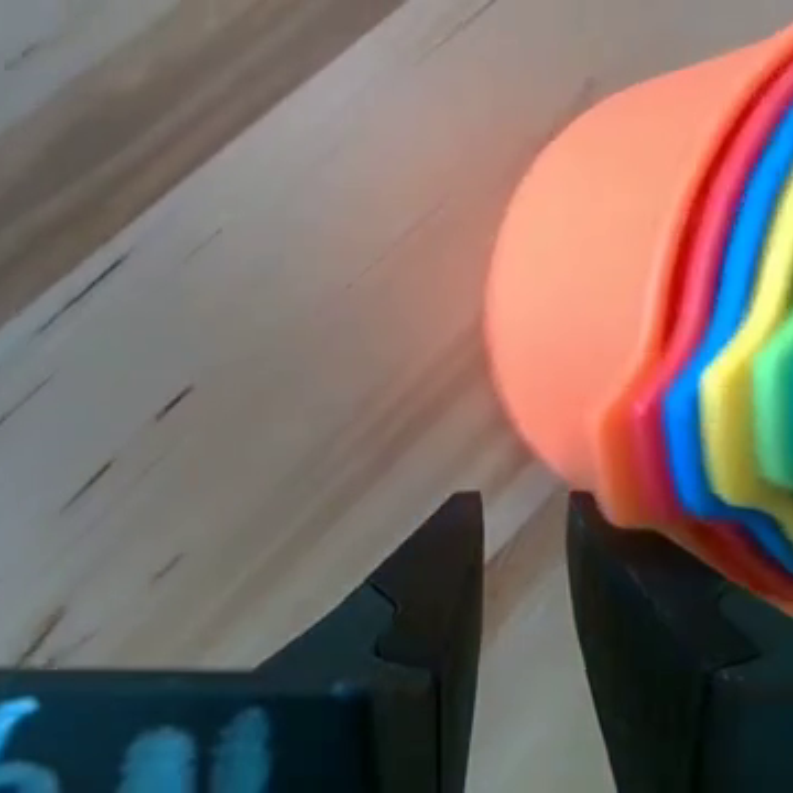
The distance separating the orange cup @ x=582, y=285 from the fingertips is 1.5 inches.
